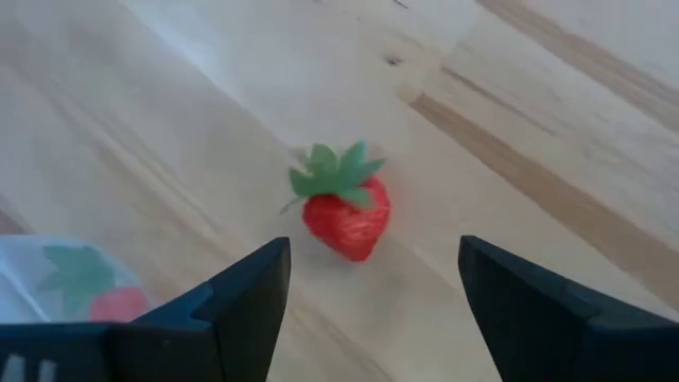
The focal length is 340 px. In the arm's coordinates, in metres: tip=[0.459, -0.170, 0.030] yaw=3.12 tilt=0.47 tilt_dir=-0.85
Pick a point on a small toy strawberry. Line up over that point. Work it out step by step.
Small toy strawberry: pixel (347, 207)
Spot straight below the gripper: (396, 235)
Gap right in the picture ~ -0.017 m
Gap up in the picture ~ 0.012 m
Picture right, in the arm's axes = (cos(yaw), sin(yaw)) = (cos(3.12), sin(3.12)) = (-1.000, 0.022)
Picture up, in the arm's axes = (-sin(yaw), cos(yaw)) = (-0.022, -1.000)
Move = gap right * picture right + gap up * picture up = -0.017 * (-1.000, 0.022) + 0.012 * (-0.022, -1.000) = (0.017, -0.012) m
Goal = tip + move = (0.459, -0.170) + (0.017, -0.012) = (0.476, -0.182) m
Length of the move = sqrt(0.017**2 + (-0.012)**2) = 0.021 m
Lined up already (within 0.02 m)? 0.021 >= 0.02, so no
